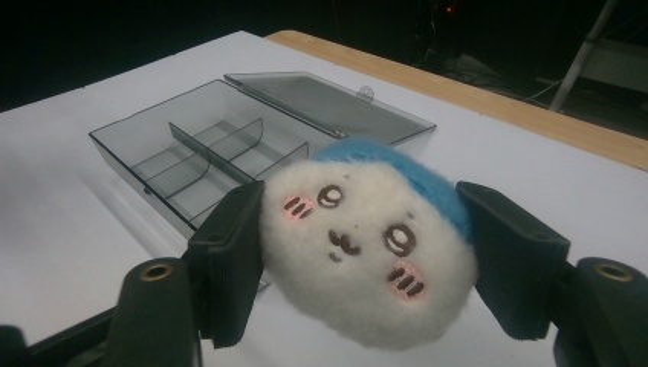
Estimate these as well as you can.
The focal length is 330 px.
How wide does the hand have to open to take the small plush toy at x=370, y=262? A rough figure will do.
6 centimeters
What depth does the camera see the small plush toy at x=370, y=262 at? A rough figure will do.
7 centimeters
